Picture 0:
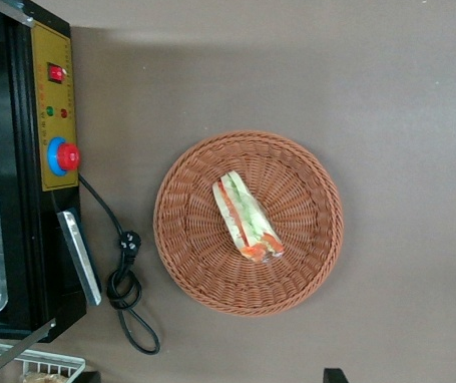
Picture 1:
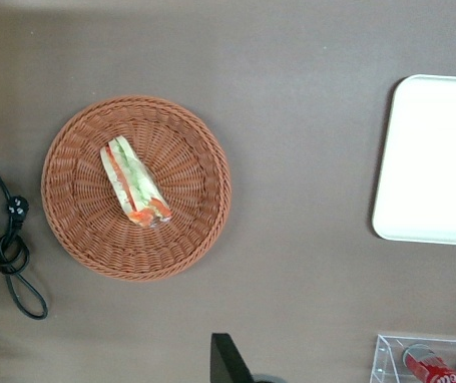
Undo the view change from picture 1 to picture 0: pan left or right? right
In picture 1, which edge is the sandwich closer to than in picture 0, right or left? left
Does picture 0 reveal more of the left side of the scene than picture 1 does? yes
